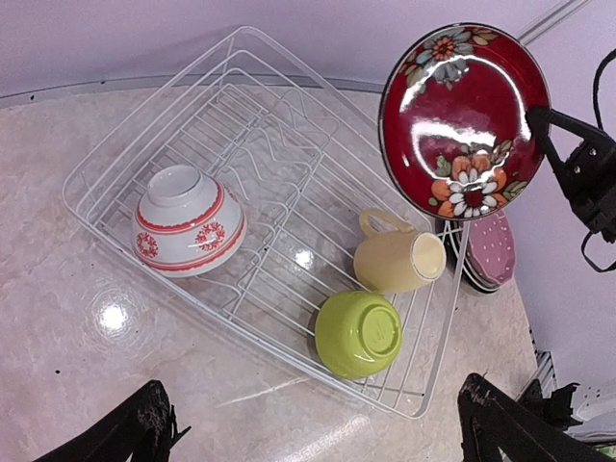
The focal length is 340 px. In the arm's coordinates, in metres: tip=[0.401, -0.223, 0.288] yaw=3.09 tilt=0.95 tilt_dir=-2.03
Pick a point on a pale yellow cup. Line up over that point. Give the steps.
Pale yellow cup: pixel (400, 260)
Going straight down, the gripper lands at: (182, 371)
Error right in the picture: about 0.208 m
Error up in the picture: about 0.120 m
Picture right, in the arm's axes = (cos(yaw), sin(yaw)) = (cos(3.09), sin(3.09)) = (-0.999, 0.052)
Picture up, in the arm's axes = (-sin(yaw), cos(yaw)) = (-0.052, -0.999)
Move = error right * picture right + error up * picture up = 0.208 * (-0.999, 0.052) + 0.120 * (-0.052, -0.999) = (-0.214, -0.109) m
Target = tip + move = (0.401, -0.223) + (-0.214, -0.109) = (0.187, -0.332) m
Distance to move = sqrt((-0.214)^2 + (-0.109)^2) = 0.240 m
Lined up before the move (within 0.02 m)? 0.240 >= 0.02, so no
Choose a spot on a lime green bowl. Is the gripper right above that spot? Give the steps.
Lime green bowl: pixel (358, 329)
Going straight down, the gripper lands at: (182, 371)
Error right in the picture: about 0.171 m
Error up in the picture: about 0.048 m
Picture right, in the arm's axes = (cos(yaw), sin(yaw)) = (cos(3.09), sin(3.09)) = (-0.999, 0.052)
Picture up, in the arm's axes = (-sin(yaw), cos(yaw)) = (-0.052, -0.999)
Move = error right * picture right + error up * picture up = 0.171 * (-0.999, 0.052) + 0.048 * (-0.052, -0.999) = (-0.173, -0.039) m
Target = tip + move = (0.401, -0.223) + (-0.173, -0.039) = (0.228, -0.262) m
Distance to move = sqrt((-0.173)^2 + (-0.039)^2) = 0.177 m
Lined up (within 0.02 m)? 0.177 >= 0.02, so no
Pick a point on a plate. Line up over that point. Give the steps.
Plate: pixel (460, 151)
Going straight down, the gripper lands at: (182, 371)
Error right in the picture: about 0.153 m
Error up in the picture: about 0.161 m
Picture right, in the arm's axes = (cos(yaw), sin(yaw)) = (cos(3.09), sin(3.09)) = (-0.999, 0.052)
Picture up, in the arm's axes = (-sin(yaw), cos(yaw)) = (-0.052, -0.999)
Move = error right * picture right + error up * picture up = 0.153 * (-0.999, 0.052) + 0.161 * (-0.052, -0.999) = (-0.161, -0.153) m
Target = tip + move = (0.401, -0.223) + (-0.161, -0.153) = (0.240, -0.376) m
Distance to move = sqrt((-0.161)^2 + (-0.153)^2) = 0.222 m
Lined up before the move (within 0.02 m)? 0.222 >= 0.02, so no
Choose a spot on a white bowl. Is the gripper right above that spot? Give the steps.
White bowl: pixel (189, 220)
Going straight down, the gripper lands at: (182, 371)
Error right in the picture: about -0.020 m, after correcting for the viewing angle (in raw pixels, the point is right of the landing spot)
Error up in the picture: about 0.120 m
Picture right, in the arm's axes = (cos(yaw), sin(yaw)) = (cos(3.09), sin(3.09)) = (-0.999, 0.052)
Picture up, in the arm's axes = (-sin(yaw), cos(yaw)) = (-0.052, -0.999)
Move = error right * picture right + error up * picture up = -0.020 * (-0.999, 0.052) + 0.120 * (-0.052, -0.999) = (0.014, -0.121) m
Target = tip + move = (0.401, -0.223) + (0.014, -0.121) = (0.415, -0.344) m
Distance to move = sqrt(0.014^2 + (-0.121)^2) = 0.122 m
Lined up (within 0.02 m)? 0.122 >= 0.02, so no
